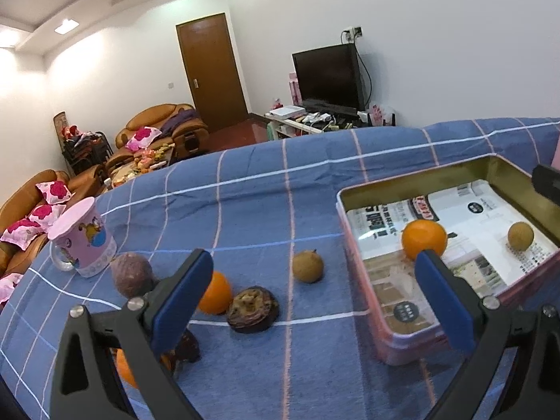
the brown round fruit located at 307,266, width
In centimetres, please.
2.6 centimetres
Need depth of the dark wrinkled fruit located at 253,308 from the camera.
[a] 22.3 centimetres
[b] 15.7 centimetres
[b] 15.7 centimetres
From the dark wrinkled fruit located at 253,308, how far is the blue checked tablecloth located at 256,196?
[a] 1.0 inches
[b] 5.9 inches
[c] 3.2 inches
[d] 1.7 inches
[b] 5.9 inches
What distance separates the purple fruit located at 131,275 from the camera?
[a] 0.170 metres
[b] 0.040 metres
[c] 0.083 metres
[a] 0.170 metres
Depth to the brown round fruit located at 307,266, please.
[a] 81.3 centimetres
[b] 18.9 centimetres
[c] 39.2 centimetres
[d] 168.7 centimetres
[b] 18.9 centimetres
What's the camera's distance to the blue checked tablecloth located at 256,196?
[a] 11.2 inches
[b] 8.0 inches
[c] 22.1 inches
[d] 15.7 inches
[a] 11.2 inches
